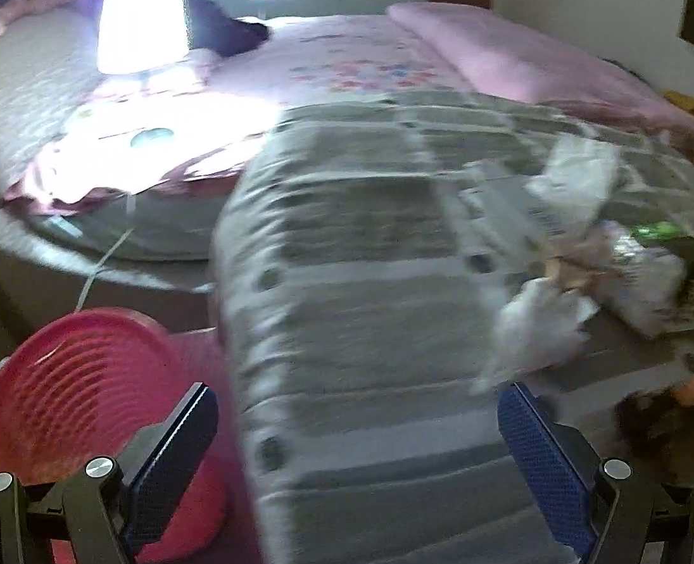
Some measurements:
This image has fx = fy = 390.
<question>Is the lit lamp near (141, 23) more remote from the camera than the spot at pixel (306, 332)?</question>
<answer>yes</answer>
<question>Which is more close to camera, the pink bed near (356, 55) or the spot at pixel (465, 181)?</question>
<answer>spot at pixel (465, 181)</answer>
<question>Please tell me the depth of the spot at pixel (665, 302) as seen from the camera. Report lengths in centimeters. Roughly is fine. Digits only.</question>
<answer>17</answer>
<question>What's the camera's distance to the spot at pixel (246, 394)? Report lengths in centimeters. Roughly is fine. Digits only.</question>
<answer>18</answer>
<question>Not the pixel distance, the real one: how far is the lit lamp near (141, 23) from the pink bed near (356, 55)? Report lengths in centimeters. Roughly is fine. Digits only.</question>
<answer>78</answer>
